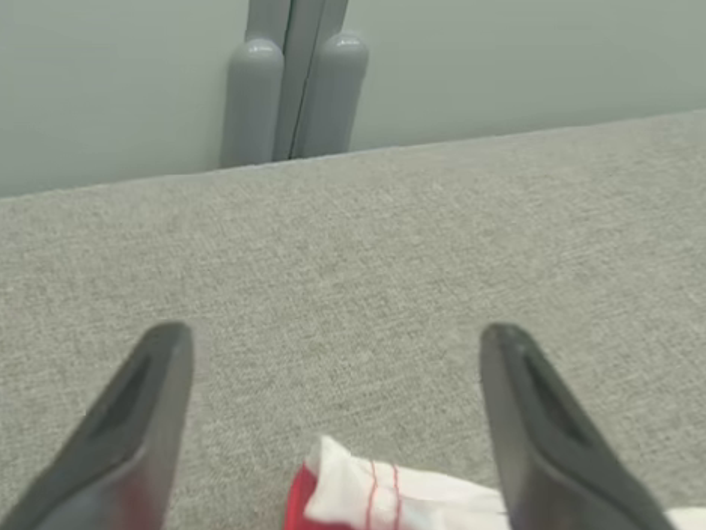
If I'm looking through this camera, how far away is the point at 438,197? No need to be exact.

Approx. 0.25 metres.

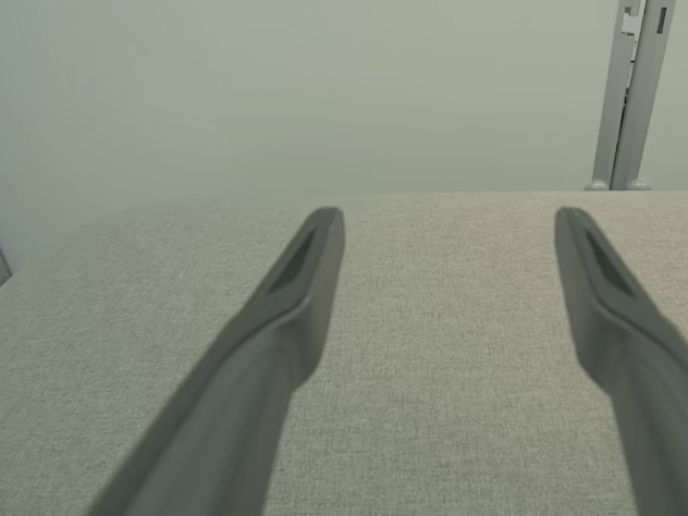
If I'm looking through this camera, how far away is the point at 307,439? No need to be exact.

Approx. 0.28 metres.

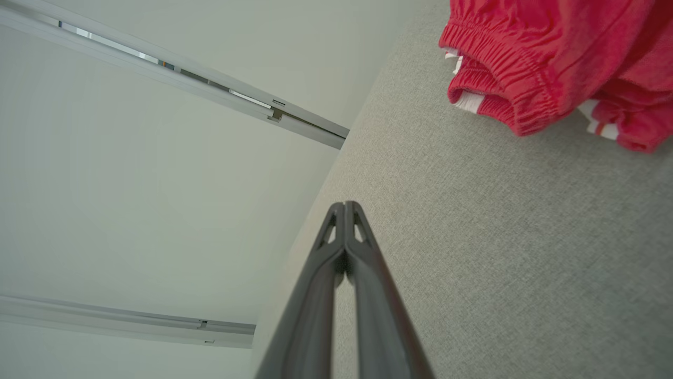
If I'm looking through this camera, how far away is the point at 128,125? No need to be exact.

Approx. 0.68 metres.

